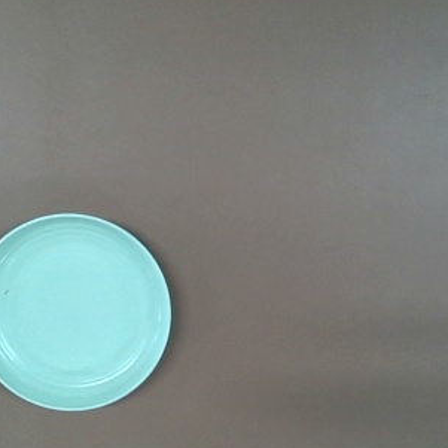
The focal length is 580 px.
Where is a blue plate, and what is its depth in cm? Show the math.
Position in the image: (69, 302)
Endpoints: (69, 215), (69, 410)
Size in the image = 410 − 215 = 195 px
Real size ≈ 19.8 cm
Distance from the camera = focal length × real size ÷ size in the image = 580 × 19.8 ÷ 195 = 58.9 cm
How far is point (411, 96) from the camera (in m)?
0.56
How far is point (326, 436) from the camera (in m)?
0.61
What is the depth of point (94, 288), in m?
0.58
